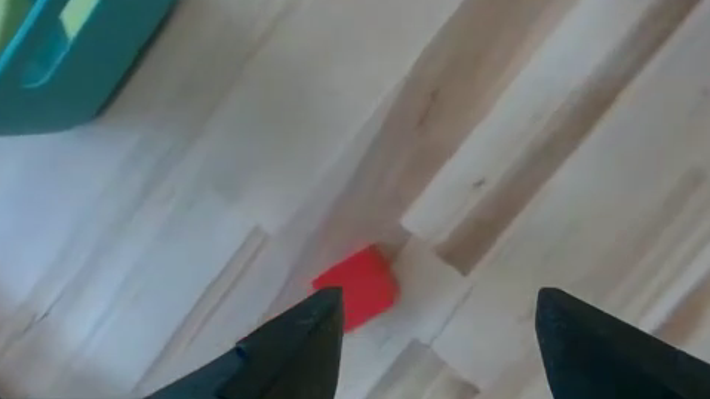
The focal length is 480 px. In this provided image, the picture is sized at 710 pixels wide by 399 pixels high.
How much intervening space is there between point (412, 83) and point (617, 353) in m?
0.184

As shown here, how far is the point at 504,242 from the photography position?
0.747 ft

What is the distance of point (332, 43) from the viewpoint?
241 mm

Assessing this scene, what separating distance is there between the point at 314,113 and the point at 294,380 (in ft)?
0.606

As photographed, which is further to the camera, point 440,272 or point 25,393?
point 25,393

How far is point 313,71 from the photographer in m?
0.243

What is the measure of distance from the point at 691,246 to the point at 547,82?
105 millimetres

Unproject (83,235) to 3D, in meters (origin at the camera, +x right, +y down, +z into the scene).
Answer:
(-0.141, 0.019, 0.265)

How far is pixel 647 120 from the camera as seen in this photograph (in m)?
0.216

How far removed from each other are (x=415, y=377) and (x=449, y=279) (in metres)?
0.053

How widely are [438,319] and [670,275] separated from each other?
4.52 inches

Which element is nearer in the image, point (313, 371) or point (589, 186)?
point (313, 371)

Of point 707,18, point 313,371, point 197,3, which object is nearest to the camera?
point 313,371

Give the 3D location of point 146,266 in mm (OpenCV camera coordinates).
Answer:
(-107, 35, 259)

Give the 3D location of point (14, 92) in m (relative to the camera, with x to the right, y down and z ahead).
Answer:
(-0.129, -0.040, 0.198)

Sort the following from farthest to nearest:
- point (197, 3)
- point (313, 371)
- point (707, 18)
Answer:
point (197, 3) → point (707, 18) → point (313, 371)

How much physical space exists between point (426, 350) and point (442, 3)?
169mm

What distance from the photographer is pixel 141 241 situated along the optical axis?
259 millimetres

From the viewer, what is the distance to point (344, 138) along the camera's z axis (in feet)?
0.788

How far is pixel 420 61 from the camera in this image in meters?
0.234

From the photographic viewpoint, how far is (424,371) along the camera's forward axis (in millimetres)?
236

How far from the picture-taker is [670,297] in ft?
0.704

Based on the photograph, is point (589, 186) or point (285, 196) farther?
point (285, 196)
